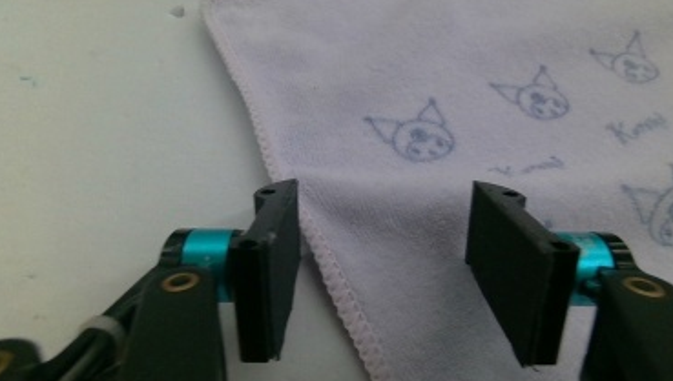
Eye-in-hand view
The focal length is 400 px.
### Could you estimate how far pixel (294, 33) is from the camera?
About 15.5 centimetres

### Could you estimate how far pixel (230, 123) is from the camera?
About 13.3 centimetres

### Could you estimate how far pixel (670, 141) is from the camera?
About 13.4 centimetres

### Could you estimate how far pixel (124, 259) is from the camera?
About 10.5 centimetres

### Could you estimate how far pixel (672, 41) is from the camera?
About 17.3 centimetres

